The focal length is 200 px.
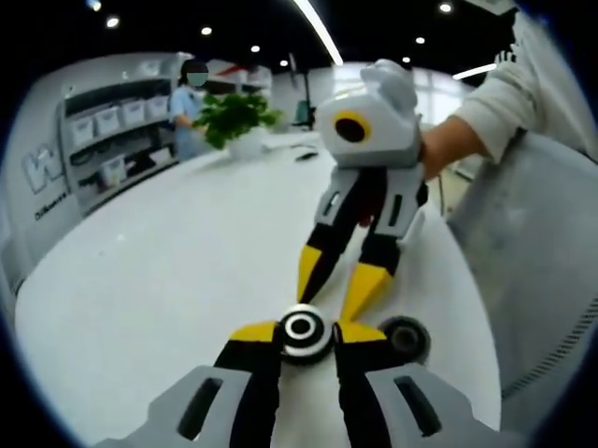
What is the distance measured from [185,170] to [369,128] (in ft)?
2.986

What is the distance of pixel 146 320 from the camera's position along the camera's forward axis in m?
0.136

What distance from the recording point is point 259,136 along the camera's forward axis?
0.739 meters

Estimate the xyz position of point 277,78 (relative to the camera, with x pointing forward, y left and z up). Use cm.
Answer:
(379.8, 62.0, 366.0)

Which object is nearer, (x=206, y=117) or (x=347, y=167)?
(x=347, y=167)

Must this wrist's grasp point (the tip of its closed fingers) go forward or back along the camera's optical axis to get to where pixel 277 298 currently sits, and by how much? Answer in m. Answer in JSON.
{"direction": "forward", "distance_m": 0.052}

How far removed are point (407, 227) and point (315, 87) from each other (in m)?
5.087

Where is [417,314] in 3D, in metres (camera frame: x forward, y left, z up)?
(0.135, -0.096, -0.072)

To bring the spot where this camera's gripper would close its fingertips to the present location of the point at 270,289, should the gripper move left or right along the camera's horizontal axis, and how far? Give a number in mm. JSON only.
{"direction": "left", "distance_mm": 33}

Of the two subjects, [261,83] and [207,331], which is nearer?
[207,331]

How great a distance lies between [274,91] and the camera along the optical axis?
3.985m

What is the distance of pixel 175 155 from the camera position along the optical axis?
2.032 metres

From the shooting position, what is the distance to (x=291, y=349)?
0.353ft

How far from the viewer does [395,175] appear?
14.0cm

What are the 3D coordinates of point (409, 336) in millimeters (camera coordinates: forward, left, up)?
(103, -70, -71)

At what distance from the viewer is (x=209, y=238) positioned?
10.20 inches

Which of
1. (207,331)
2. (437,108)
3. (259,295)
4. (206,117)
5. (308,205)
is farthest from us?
(437,108)

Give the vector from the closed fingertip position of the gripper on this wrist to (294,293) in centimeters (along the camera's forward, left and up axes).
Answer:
(5.5, 1.0, 0.1)

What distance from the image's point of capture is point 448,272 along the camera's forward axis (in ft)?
0.553

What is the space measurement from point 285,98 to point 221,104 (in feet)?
14.038

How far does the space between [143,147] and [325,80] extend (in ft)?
13.529

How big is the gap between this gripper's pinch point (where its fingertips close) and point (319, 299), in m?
0.049

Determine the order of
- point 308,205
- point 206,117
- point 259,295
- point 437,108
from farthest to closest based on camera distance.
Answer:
point 437,108
point 206,117
point 308,205
point 259,295

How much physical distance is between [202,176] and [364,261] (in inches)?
24.93

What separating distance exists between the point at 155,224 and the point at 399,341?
16.74 inches

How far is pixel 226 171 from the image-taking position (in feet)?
2.004

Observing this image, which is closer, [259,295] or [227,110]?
[259,295]
